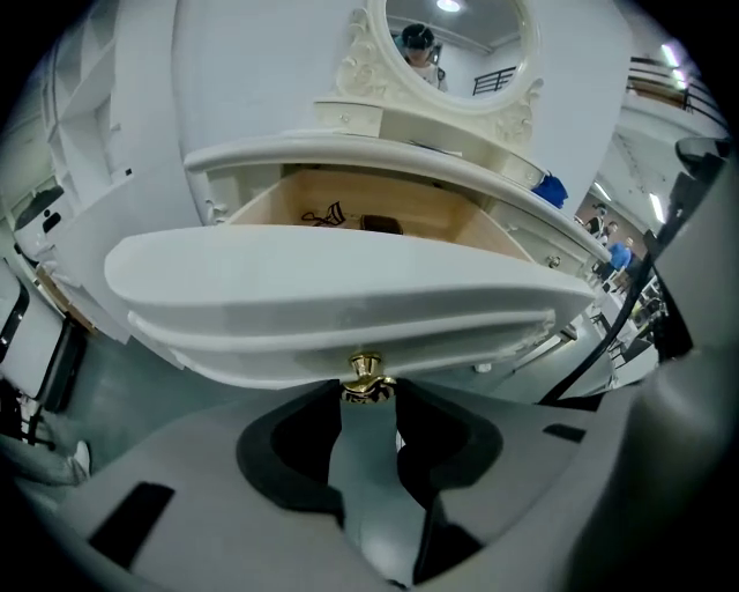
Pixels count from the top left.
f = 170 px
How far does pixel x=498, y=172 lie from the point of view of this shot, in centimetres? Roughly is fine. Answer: The depth is 40 cm.
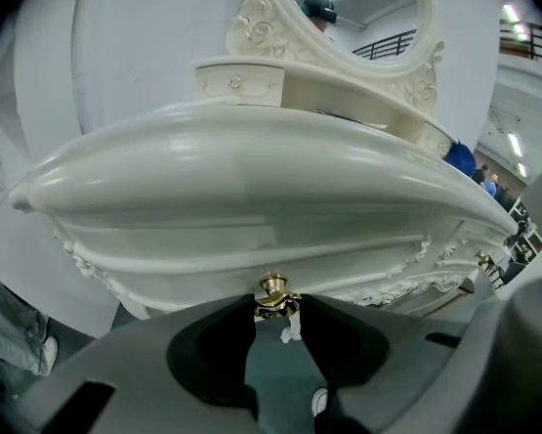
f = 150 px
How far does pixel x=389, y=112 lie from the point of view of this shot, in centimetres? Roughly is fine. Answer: The depth is 27 cm.
